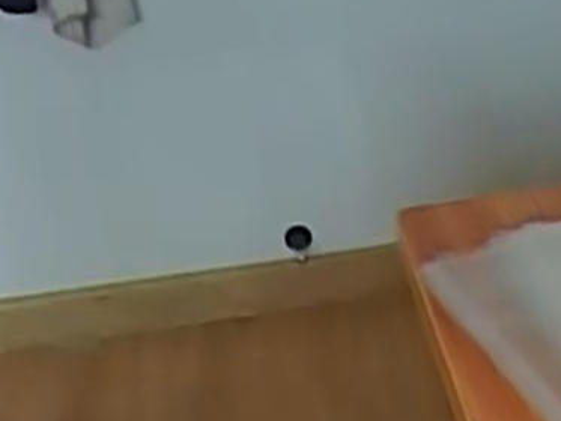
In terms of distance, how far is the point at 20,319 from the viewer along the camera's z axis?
1857mm

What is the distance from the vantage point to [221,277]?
1.854 metres

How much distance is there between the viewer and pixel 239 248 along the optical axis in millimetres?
1943

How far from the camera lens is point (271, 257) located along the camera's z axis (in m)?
1.919

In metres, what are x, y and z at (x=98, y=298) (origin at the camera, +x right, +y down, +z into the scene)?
(-0.264, 0.131, 1.818)

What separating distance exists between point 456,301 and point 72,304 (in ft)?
4.439

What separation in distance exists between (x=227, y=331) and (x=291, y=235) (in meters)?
0.174

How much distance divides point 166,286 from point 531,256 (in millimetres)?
1253

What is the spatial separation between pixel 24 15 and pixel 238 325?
0.542m

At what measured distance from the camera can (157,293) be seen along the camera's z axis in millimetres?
1801

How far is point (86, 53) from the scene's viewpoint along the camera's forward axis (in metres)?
1.642

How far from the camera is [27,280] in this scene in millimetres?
2114

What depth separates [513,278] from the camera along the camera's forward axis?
56.4cm

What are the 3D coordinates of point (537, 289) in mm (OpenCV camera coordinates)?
(120, 37, 553)

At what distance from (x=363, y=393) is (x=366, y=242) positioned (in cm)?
22.7

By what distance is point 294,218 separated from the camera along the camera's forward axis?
5.906 ft

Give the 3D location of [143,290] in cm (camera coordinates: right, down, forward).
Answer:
(-19.6, 11.8, 178.7)
